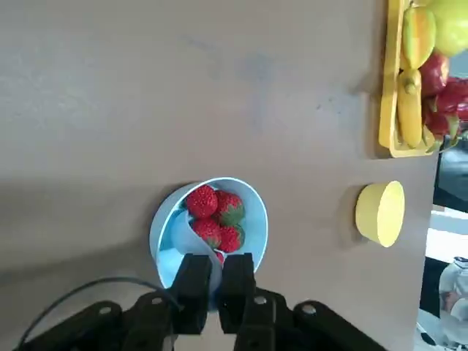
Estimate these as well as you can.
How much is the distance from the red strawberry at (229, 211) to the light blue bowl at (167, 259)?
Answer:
About 7.2 centimetres
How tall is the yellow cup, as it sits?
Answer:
About 4.8 centimetres
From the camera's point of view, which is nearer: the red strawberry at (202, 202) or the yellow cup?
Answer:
The red strawberry
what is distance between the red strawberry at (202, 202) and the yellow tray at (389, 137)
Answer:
About 40.6 centimetres
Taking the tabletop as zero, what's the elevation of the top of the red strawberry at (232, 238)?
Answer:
About 3.5 centimetres
